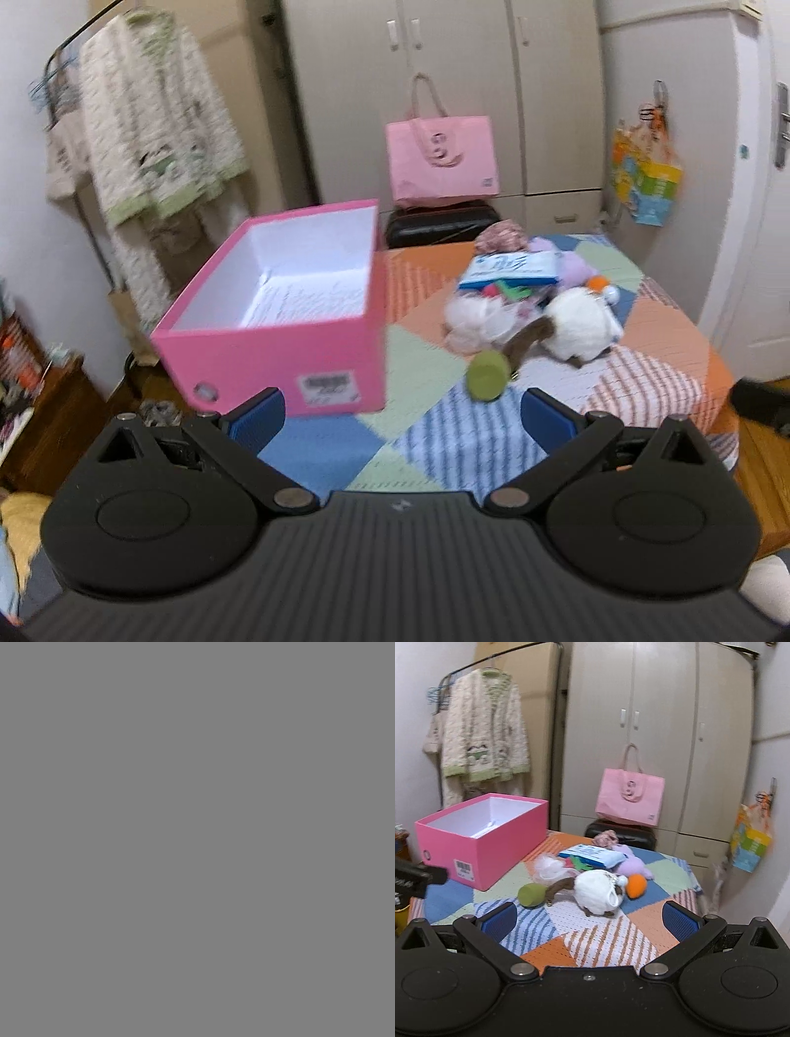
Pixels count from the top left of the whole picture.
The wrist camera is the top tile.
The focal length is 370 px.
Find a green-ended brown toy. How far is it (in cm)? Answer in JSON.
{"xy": [487, 378], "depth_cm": 31.5}
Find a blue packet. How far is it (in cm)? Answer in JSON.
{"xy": [511, 267], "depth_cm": 42.4}
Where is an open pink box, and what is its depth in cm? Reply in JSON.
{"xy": [277, 342], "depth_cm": 27.8}
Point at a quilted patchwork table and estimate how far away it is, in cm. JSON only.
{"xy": [445, 445], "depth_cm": 28.9}
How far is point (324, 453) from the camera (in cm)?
29.7
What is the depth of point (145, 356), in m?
1.273
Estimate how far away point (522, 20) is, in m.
0.876
